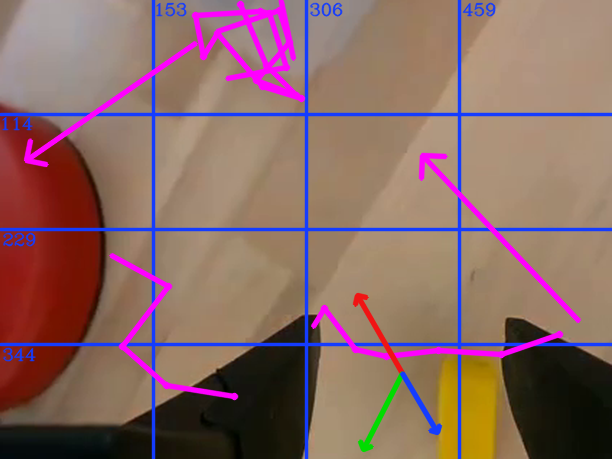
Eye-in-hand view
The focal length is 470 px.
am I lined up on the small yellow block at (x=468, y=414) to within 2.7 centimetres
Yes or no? no
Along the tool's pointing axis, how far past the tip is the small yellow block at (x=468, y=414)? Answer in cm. Roughly 2.9 centimetres ahead of the tips.
